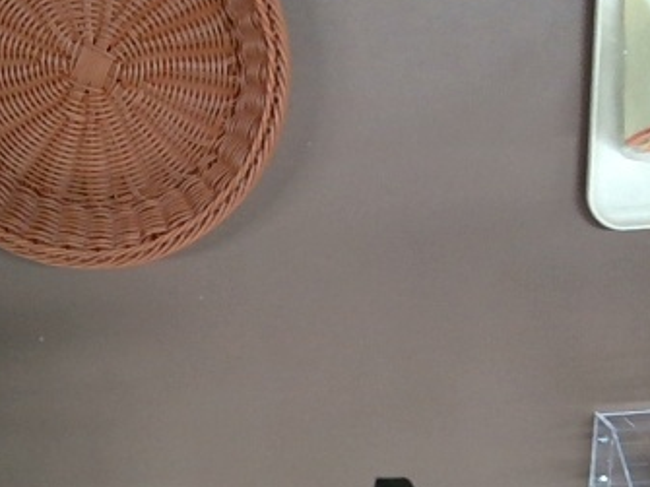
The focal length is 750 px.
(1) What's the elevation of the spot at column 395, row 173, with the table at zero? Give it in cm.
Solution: approx. 0.0 centimeters
